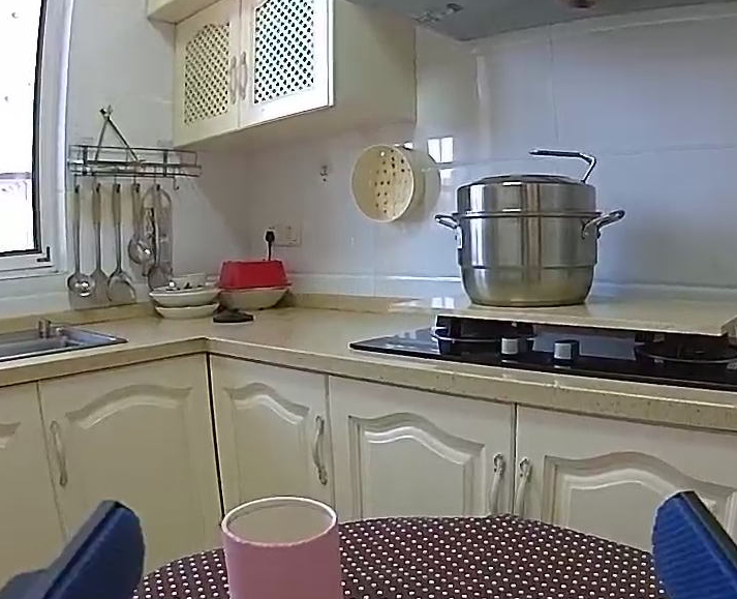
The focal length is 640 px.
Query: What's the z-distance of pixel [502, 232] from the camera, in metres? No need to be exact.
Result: Its depth is about 1.12 metres.
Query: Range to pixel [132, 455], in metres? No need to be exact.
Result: About 1.29 metres.
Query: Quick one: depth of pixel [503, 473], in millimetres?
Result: Roughly 936 millimetres.
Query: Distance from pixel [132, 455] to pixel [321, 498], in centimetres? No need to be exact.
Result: Roughly 43 centimetres.
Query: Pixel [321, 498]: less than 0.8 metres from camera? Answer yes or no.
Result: no
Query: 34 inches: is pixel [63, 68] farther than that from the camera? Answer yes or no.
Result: yes
